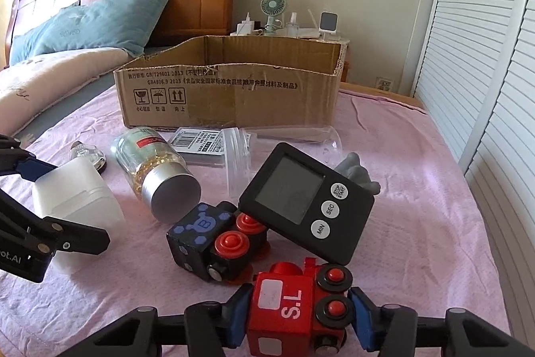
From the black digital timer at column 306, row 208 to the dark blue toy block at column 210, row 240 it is 2.2 inches.
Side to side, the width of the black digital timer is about 2.7 inches.
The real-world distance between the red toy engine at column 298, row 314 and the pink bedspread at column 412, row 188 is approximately 7.5 inches.
